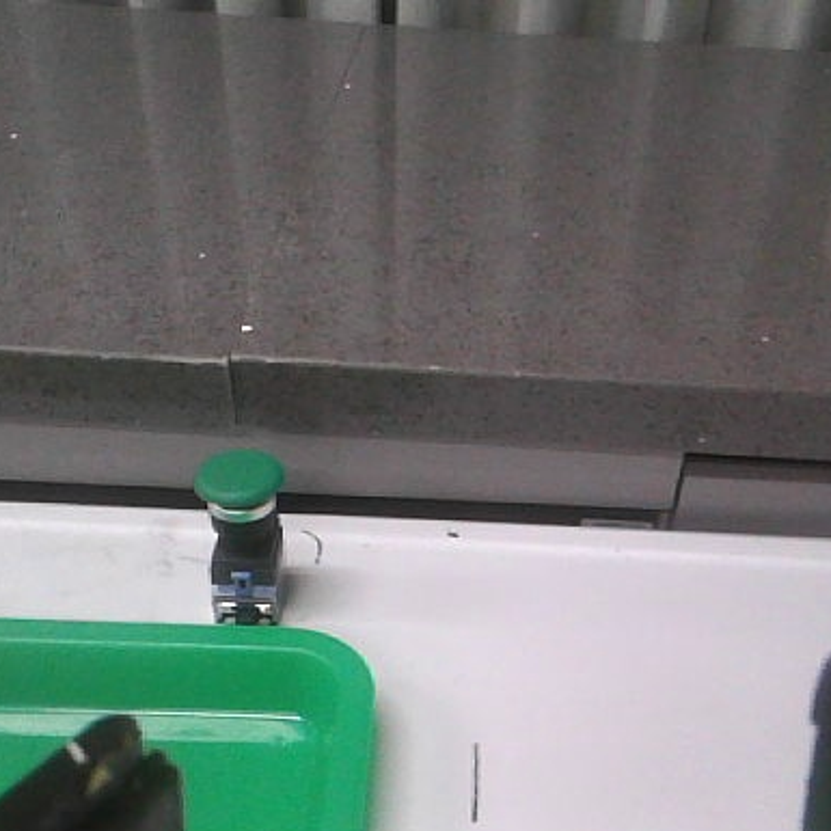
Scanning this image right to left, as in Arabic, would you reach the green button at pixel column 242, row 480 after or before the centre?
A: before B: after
B
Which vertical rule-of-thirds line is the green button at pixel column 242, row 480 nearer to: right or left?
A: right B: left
B
